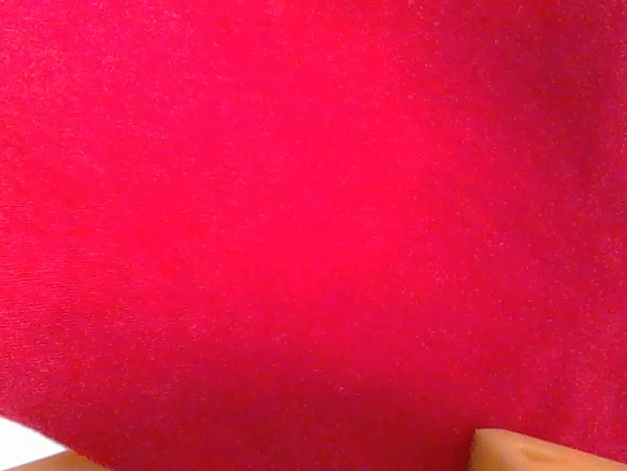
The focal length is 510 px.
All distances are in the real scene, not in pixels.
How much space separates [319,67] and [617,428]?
0.099 metres

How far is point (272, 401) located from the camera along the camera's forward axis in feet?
0.287

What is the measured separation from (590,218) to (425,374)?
1.94 inches

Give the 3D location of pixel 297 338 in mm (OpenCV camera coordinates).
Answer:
(-3, 18, 88)

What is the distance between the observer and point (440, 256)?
0.313ft

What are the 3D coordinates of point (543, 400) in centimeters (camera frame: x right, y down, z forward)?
(4.7, 3.4, 10.2)

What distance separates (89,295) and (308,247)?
3.7 cm

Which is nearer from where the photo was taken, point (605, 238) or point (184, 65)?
point (184, 65)

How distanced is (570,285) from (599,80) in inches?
1.66

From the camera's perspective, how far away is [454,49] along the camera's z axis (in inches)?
3.90

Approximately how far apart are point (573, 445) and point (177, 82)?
0.107 m

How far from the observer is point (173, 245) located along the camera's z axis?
8.5 centimetres

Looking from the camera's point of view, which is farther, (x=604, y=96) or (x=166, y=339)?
(x=604, y=96)

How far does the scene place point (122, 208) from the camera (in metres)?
0.084

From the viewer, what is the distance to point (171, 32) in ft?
0.285

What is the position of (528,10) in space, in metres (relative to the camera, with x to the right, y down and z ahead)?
(0.042, -0.043, 0.100)

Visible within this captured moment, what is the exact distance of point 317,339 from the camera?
8.9cm

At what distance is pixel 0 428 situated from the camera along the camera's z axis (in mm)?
92

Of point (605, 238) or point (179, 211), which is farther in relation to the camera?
point (605, 238)

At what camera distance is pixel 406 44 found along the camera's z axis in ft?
0.319

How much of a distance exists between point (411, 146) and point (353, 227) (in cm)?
1.9
